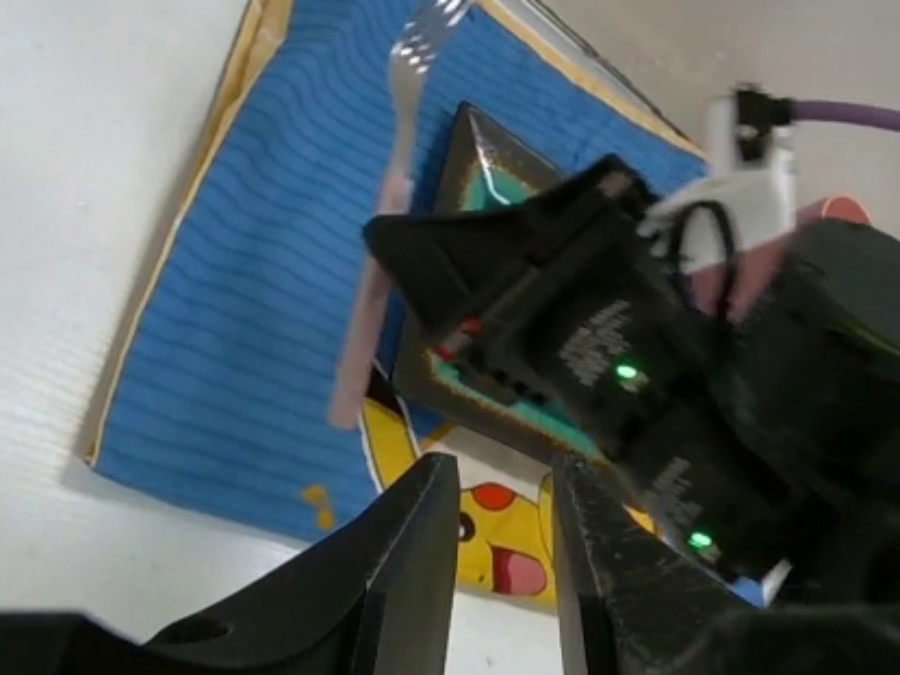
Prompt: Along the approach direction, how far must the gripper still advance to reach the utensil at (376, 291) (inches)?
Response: 6.8 in.

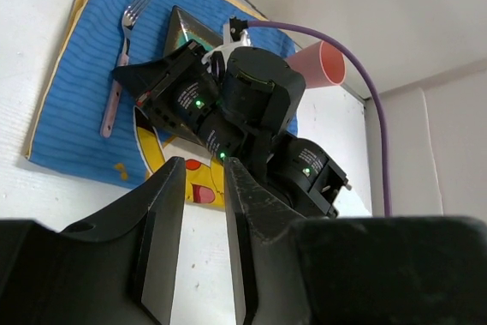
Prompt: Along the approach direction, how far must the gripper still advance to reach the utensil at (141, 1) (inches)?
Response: 14.2 in.

